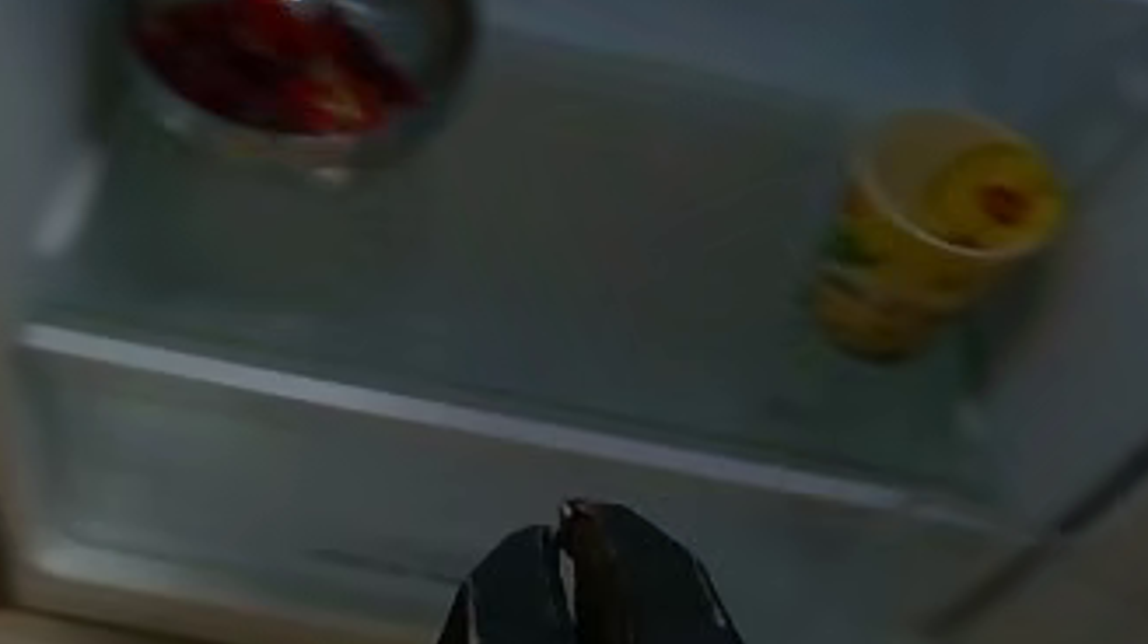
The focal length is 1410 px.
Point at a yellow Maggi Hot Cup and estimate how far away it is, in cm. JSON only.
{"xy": [953, 201], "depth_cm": 59.7}
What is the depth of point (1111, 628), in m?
0.548
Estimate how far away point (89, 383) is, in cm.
59.9
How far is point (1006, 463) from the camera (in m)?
0.603
